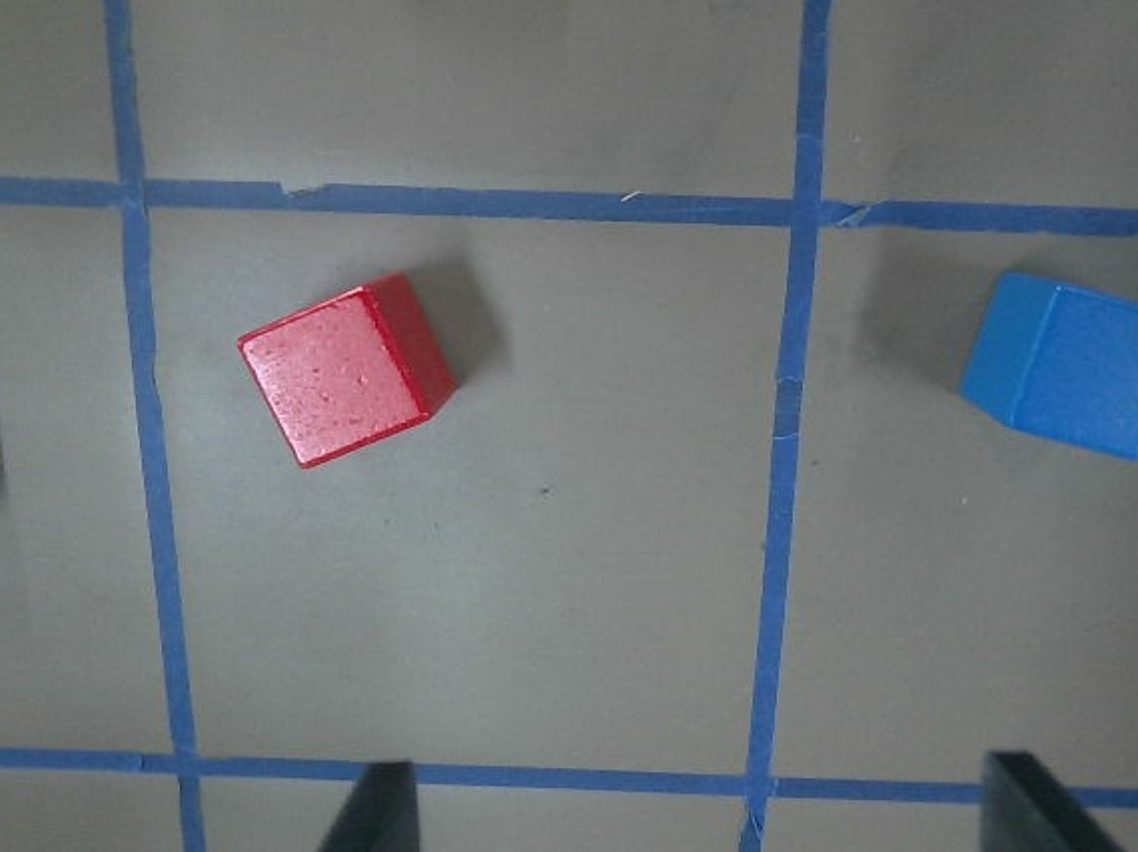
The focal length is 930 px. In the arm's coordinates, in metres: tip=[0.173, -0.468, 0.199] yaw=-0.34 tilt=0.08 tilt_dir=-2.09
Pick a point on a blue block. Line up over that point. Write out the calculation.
Blue block: pixel (1075, 364)
Going straight down, the gripper lands at: (664, 489)
Offset right in the picture ≈ 0.131 m
Offset up in the picture ≈ 0.052 m
Picture right, in the arm's axes = (cos(yaw), sin(yaw)) = (cos(-0.34), sin(-0.34)) = (0.943, -0.333)
Picture up, in the arm's axes = (-sin(yaw), cos(yaw)) = (0.333, 0.943)
Move = offset right × picture right + offset up × picture up = 0.131 × (0.943, -0.333) + 0.052 × (0.333, 0.943) = (0.141, 0.005) m
Goal = tip + move = (0.173, -0.468) + (0.141, 0.005) = (0.314, -0.463) m
Length of the move = √(0.141² + 0.005²) = 0.141 m
Already lined up (within 0.02 m)? 0.141 ≥ 0.02, so no
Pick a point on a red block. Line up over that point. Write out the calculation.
Red block: pixel (348, 372)
Going straight down, the gripper lands at: (664, 489)
Offset right in the picture ≈ -0.103 m
Offset up in the picture ≈ 0.054 m
Picture right, in the arm's axes = (cos(yaw), sin(yaw)) = (cos(-0.34), sin(-0.34)) = (0.943, -0.333)
Picture up, in the arm's axes = (-sin(yaw), cos(yaw)) = (0.333, 0.943)
Move = offset right × picture right + offset up × picture up = -0.103 × (0.943, -0.333) + 0.054 × (0.333, 0.943) = (-0.079, 0.085) m
Goal = tip + move = (0.173, -0.468) + (-0.079, 0.085) = (0.094, -0.383) m
Length of the move = √((-0.079)² + 0.085²) = 0.116 m
Already lined up (within 0.02 m)? 0.116 ≥ 0.02, so no
